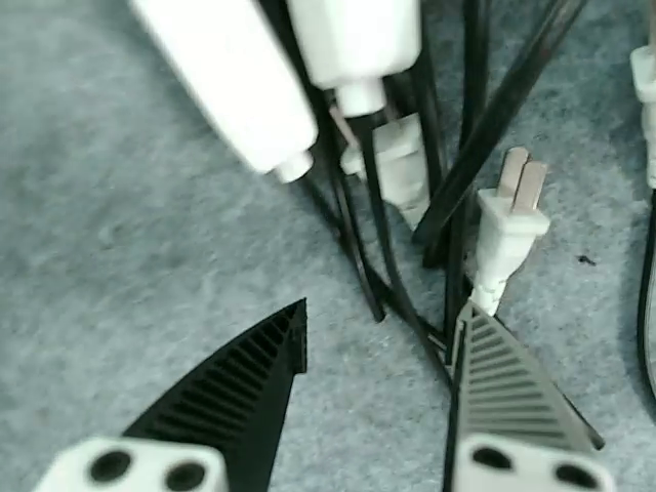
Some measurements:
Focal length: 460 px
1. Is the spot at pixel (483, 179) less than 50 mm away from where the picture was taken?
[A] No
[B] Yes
A
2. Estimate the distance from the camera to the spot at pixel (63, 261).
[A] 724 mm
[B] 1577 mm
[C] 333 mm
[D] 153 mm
D
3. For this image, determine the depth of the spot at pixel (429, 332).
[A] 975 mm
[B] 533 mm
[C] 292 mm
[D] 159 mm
D
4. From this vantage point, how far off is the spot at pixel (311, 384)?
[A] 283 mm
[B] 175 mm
B
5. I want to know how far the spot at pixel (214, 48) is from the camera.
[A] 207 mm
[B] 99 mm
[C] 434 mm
B
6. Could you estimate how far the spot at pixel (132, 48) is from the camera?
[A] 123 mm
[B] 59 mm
A
